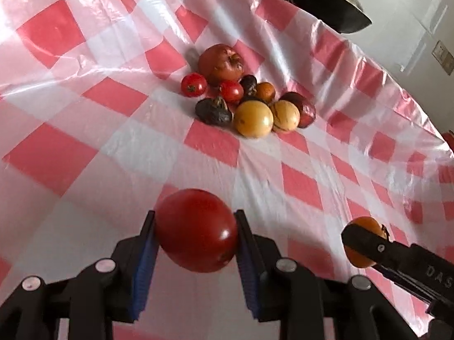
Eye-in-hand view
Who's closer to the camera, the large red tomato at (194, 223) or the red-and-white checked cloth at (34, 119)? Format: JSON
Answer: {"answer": "large red tomato"}
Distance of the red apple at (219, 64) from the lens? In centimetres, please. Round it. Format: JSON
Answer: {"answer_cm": 33}
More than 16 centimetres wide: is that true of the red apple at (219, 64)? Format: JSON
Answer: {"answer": false}
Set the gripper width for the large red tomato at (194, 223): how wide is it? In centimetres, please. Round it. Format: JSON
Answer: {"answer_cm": 3}
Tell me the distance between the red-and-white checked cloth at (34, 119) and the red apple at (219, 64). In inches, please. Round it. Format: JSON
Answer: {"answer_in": 10}
